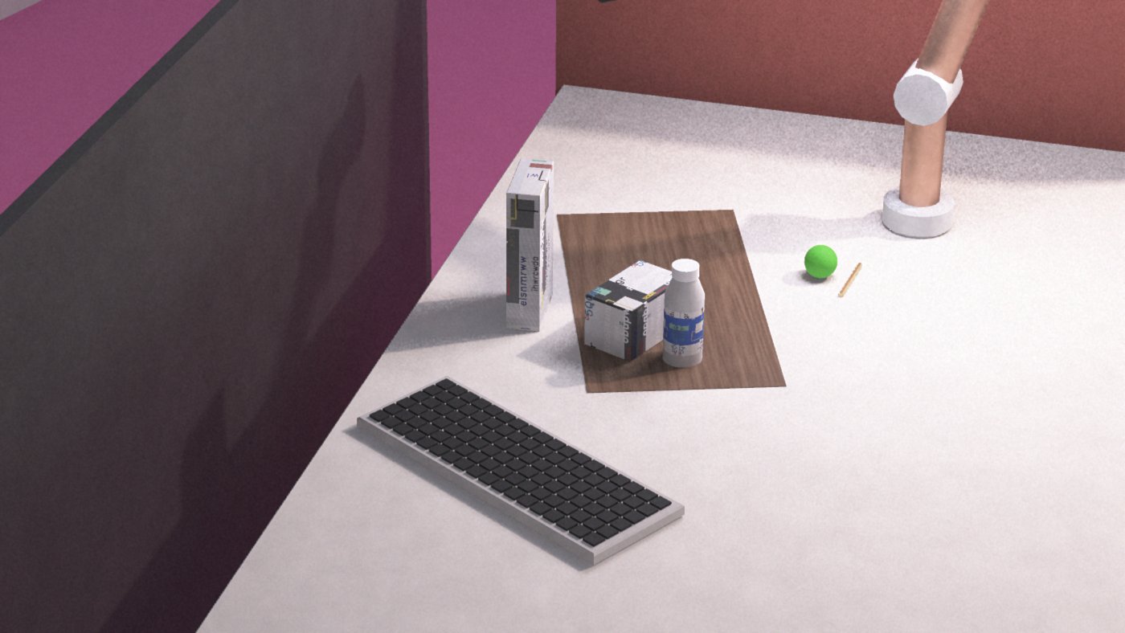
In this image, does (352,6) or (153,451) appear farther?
(352,6)

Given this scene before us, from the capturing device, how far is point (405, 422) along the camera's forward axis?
2.754 meters

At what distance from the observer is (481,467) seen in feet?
8.767

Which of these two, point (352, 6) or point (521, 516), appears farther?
point (352, 6)

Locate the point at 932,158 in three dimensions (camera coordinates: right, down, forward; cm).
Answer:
(44.7, -19.1, 313.2)

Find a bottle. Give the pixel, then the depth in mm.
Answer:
[684, 316], 2854 mm

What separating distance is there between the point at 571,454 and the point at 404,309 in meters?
1.018

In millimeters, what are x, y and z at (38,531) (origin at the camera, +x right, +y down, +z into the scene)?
(-517, 212, 2560)

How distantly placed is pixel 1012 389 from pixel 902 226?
371 millimetres

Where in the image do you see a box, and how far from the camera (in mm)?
(627, 311), 2867 mm

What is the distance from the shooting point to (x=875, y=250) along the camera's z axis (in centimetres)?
313.9

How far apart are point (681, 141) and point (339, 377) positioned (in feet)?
1.794

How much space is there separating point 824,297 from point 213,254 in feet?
2.329

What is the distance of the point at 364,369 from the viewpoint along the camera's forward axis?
352.9 centimetres

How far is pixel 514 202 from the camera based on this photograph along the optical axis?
2.880 meters

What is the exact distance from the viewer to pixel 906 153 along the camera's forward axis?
314.1 cm

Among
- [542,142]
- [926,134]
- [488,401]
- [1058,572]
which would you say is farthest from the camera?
[542,142]

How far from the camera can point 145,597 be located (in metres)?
2.860

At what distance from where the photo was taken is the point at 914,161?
10.290 ft
